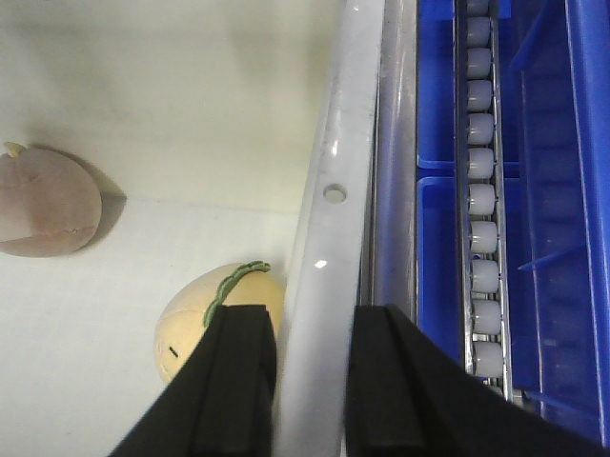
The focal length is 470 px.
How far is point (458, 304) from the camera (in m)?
0.390
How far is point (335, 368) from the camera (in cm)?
9.5
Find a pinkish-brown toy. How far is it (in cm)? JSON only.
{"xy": [43, 204], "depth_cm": 32.6}
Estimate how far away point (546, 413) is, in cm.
31.7
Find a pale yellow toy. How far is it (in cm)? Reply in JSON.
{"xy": [201, 315], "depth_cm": 26.2}
